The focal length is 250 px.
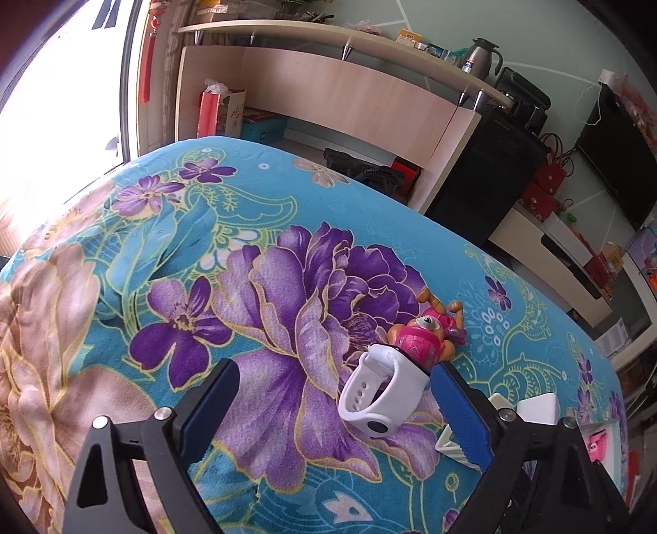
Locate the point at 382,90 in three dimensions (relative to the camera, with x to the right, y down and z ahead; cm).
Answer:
(23.5, -96.4, 92.1)

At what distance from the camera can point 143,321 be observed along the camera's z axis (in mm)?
125

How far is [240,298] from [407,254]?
0.551 ft

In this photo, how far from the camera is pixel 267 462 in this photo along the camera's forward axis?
107 millimetres

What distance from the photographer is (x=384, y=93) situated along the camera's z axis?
93.3cm

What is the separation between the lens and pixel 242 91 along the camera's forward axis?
2.981ft

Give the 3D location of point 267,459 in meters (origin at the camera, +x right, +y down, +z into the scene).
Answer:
(-0.035, 0.089, 0.108)

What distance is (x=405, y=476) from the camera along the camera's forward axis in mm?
119

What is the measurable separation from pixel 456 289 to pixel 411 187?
1174 mm

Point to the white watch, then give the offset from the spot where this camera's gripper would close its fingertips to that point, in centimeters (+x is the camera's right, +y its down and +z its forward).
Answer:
(380, 401), offset (2.1, 1.5, -2.7)

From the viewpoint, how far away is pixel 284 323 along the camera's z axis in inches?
6.39

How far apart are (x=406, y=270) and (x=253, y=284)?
13.9 centimetres

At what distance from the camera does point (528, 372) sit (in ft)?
0.66

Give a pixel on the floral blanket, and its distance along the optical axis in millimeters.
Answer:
(205, 263), 168 millimeters

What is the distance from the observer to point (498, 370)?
190mm

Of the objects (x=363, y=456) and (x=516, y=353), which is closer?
(x=363, y=456)

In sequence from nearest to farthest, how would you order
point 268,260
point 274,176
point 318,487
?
point 318,487
point 268,260
point 274,176

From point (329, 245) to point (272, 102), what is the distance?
139.1 cm

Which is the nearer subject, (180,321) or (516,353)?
(180,321)
